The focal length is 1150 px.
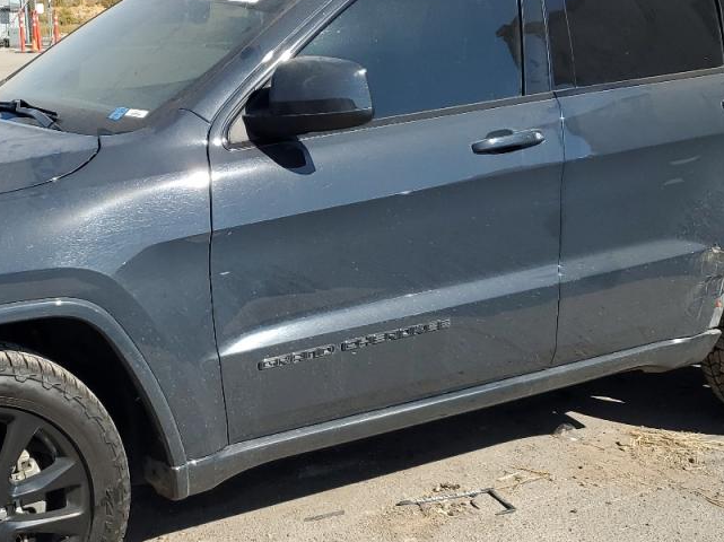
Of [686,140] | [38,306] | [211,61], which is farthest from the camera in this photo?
[686,140]

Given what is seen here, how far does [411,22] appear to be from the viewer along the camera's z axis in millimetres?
3504

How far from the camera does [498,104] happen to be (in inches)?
140

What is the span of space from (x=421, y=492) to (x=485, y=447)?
18.7 inches

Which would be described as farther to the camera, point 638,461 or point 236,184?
point 638,461

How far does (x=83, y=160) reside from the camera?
296cm

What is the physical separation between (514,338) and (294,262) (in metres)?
0.84

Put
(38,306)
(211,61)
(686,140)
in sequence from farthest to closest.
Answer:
(686,140)
(211,61)
(38,306)

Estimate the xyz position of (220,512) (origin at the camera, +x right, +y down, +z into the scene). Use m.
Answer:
(-0.46, 0.79, 3.76)

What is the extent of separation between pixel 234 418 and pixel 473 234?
2.98 feet

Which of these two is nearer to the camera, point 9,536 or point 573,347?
point 9,536

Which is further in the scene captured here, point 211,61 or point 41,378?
point 211,61

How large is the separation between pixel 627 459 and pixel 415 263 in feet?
4.50

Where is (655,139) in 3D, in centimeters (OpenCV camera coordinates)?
(94, -43, 383)

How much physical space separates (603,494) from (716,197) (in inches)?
42.0

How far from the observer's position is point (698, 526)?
12.2 ft

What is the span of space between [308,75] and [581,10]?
47.0 inches

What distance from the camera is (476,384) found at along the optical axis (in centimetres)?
361

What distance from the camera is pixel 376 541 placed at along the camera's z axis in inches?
141

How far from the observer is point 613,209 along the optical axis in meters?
3.75

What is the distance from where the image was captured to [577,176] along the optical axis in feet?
12.0

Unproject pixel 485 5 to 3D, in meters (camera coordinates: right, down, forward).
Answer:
(0.38, -0.83, 3.63)

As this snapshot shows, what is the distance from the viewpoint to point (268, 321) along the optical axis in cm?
312
